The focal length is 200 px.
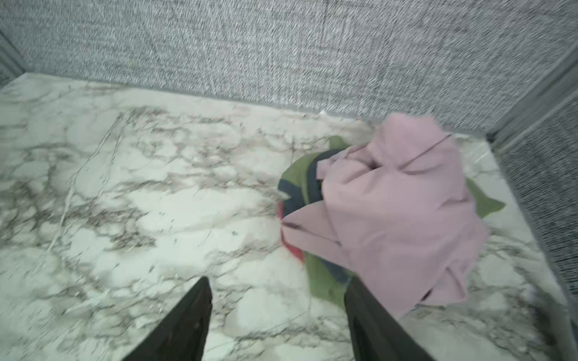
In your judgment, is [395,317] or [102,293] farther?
[102,293]

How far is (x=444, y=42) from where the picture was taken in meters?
0.351

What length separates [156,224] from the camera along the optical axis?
0.307m

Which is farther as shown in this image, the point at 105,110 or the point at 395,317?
the point at 105,110

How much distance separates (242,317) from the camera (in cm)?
24.3

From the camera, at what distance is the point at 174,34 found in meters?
0.425

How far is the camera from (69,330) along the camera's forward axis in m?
0.237

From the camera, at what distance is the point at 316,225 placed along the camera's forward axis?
24.0 cm

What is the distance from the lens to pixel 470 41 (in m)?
0.344

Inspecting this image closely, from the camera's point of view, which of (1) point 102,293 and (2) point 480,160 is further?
(2) point 480,160

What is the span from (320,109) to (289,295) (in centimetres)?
35.8

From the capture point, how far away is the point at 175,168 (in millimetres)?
363

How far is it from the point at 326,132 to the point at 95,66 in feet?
1.969

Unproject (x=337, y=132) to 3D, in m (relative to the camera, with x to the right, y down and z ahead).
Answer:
(0.116, -0.079, 0.418)

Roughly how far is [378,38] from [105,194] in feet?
1.754

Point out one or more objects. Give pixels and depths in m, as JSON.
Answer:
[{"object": "olive-green cloth", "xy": [322, 281], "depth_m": 0.238}]

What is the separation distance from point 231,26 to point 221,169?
0.865 feet

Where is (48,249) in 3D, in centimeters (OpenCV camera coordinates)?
(-32.7, 10.1, 28.5)
